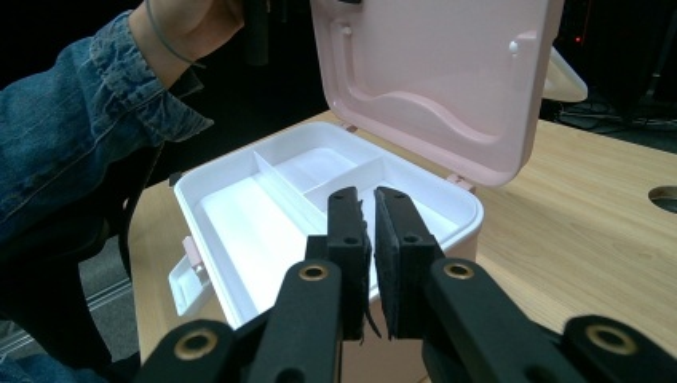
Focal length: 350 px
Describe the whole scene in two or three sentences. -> A pale pink box with its lid raised sits on a light wooden table, showing a white compartmented interior with nothing in it. A black two-fingered gripper reaches toward it from the bottom of the view. At the upper left, a person's arm in a denim sleeve extends into view against a dark background.
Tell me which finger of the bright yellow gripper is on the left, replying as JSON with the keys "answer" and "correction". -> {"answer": null, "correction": "The gripper is black, not bright yellow, and its two fingers look alike apart from their positions."}
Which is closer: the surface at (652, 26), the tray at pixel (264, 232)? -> The closer one is the tray at pixel (264, 232).
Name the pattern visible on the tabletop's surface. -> Light wood grain
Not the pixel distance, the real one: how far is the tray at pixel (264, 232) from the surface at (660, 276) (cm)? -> It's about 32.8cm.
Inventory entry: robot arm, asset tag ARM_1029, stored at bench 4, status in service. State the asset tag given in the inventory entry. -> The asset tag is ARM_1029.
